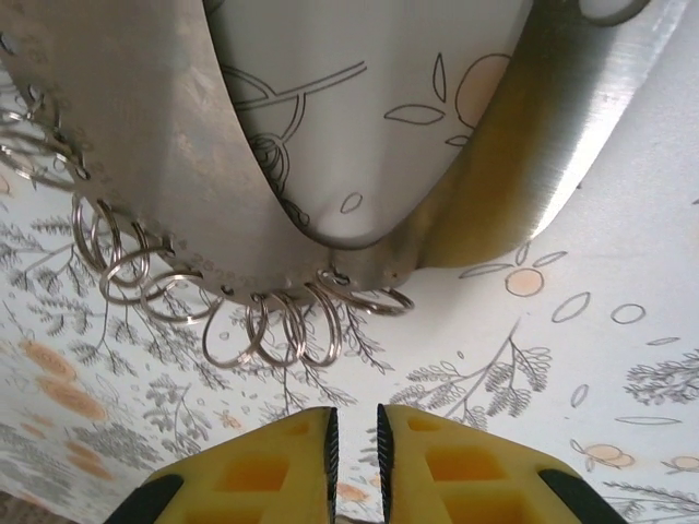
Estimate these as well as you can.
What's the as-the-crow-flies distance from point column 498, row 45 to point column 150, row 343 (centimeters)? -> 15.5 cm
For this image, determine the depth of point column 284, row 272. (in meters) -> 0.112 m
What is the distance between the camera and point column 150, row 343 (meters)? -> 0.164 m
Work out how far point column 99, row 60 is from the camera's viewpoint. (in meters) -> 0.086 m
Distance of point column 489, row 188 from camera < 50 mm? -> Nope
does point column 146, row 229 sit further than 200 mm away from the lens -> Nope
